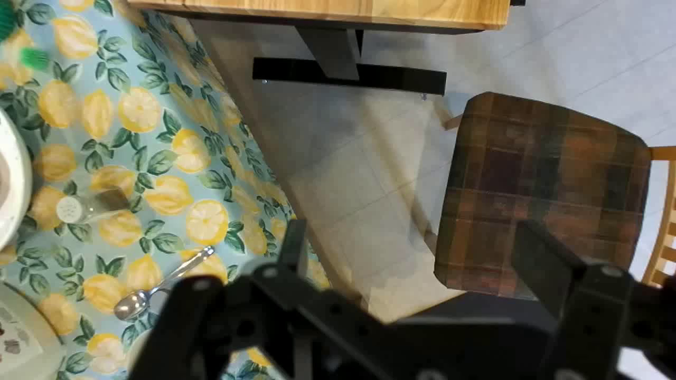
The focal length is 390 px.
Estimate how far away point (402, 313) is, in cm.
141.7
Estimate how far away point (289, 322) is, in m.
0.098
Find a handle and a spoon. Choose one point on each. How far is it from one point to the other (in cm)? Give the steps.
Handle: at (207, 251), depth ≈ 65.5 cm
Spoon: at (134, 302), depth ≈ 67.5 cm
Gap across the image ≈ 16.2 cm
Depth gap = 67.5 - 65.5 = 2.0 cm
Distance = sqrt(gap across the image^2 + depth gap^2) = sqrt(16.2^2 + 2.0^2) = 16.3 cm
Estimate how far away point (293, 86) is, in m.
1.379
